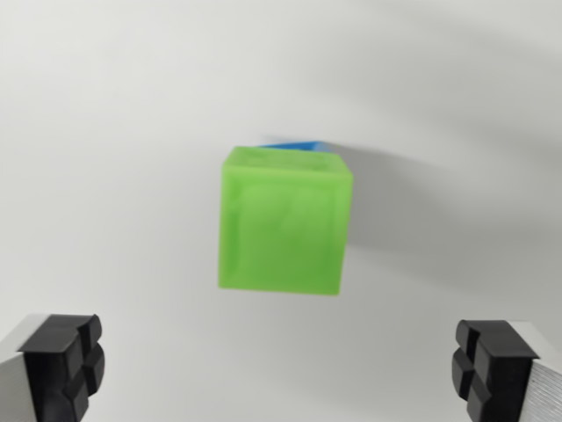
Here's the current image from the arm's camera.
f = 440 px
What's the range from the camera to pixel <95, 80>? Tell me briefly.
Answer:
Along the camera's viewing axis, pixel <95, 80> is 10.5 in out.
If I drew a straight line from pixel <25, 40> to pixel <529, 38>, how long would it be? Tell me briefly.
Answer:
The distance separating pixel <25, 40> and pixel <529, 38> is roughly 11.5 in.
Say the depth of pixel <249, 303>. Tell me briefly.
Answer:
The distance between the lens and pixel <249, 303> is 12.1 in.
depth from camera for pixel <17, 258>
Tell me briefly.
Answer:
In camera coordinates, pixel <17, 258> has a depth of 11.8 in.
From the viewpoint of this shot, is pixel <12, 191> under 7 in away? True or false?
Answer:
False
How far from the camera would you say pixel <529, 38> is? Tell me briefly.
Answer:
The z-distance from the camera to pixel <529, 38> is 10.1 in.
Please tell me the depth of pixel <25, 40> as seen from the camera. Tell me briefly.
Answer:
From where the picture was taken, pixel <25, 40> is about 10.2 in away.
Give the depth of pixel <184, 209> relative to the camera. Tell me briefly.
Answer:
The distance between the lens and pixel <184, 209> is 11.3 in.
